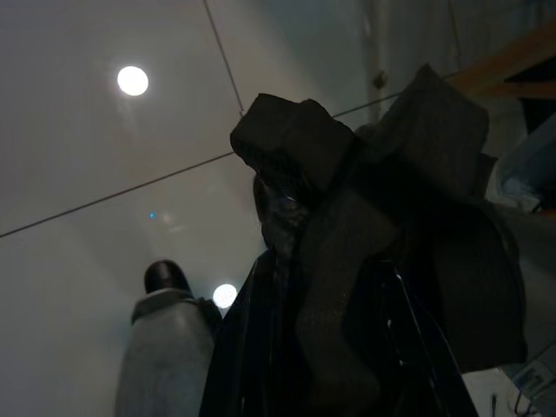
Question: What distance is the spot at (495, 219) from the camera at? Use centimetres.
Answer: Around 9.0 centimetres

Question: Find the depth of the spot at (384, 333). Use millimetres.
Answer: Around 77 millimetres

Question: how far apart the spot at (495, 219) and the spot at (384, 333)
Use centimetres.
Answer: Around 4.2 centimetres

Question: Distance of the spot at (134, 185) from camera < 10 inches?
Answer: Nope

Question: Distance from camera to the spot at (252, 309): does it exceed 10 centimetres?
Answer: Nope

